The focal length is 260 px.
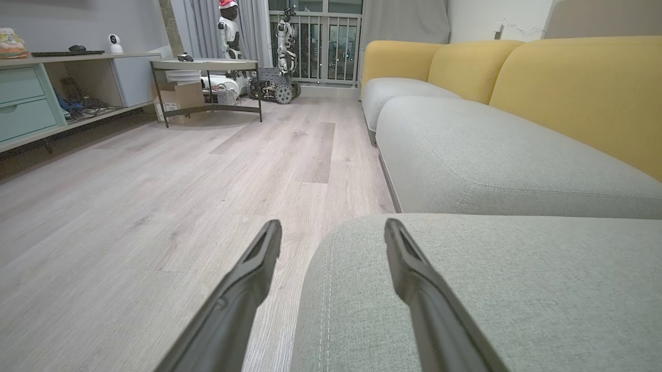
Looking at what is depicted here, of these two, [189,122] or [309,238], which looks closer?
[309,238]

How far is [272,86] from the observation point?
3.061 m

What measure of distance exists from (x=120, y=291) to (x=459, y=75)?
2.094 metres

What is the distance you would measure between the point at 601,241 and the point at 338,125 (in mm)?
1963

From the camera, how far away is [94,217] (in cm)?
94.2

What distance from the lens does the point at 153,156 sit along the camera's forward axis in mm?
1470

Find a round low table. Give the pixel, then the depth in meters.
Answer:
(207, 64), 1.852 meters

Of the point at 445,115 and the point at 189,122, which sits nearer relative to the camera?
the point at 445,115

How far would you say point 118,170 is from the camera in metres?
1.304

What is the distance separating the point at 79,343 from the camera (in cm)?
53.5

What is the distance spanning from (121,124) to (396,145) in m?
2.216

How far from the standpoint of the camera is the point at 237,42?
2.995 meters

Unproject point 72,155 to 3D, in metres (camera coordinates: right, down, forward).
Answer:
(-1.509, -0.183, 1.466)

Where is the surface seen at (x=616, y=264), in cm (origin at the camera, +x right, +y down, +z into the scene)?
(33.5, 9.1, 29.0)

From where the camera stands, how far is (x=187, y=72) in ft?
6.781

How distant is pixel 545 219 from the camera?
1.303 feet

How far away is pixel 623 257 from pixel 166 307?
855 mm

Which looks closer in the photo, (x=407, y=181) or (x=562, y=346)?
(x=562, y=346)
